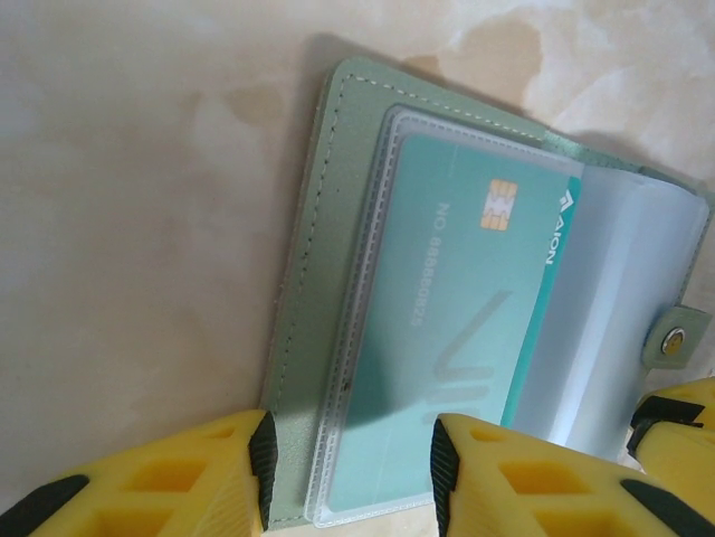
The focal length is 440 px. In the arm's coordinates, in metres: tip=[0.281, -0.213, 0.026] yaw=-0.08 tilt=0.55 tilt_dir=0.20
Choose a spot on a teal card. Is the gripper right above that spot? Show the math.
Teal card: pixel (458, 313)
Spot straight below the gripper: (343, 421)
Offset right in the picture ≈ 0.028 m
Offset up in the picture ≈ 0.021 m
Picture right, in the arm's axes = (cos(yaw), sin(yaw)) = (cos(-0.08), sin(-0.08)) = (0.997, -0.080)
Picture up, in the arm's axes = (-sin(yaw), cos(yaw)) = (0.080, 0.997)
Move = offset right * picture right + offset up * picture up = 0.028 * (0.997, -0.080) + 0.021 * (0.080, 0.997) = (0.030, 0.019) m
New position = tip + move = (0.281, -0.213) + (0.030, 0.019) = (0.311, -0.194) m
Length of the move = sqrt(0.030^2 + 0.019^2) = 0.036 m
Lined up (within 0.02 m)? 0.036 >= 0.02, so no
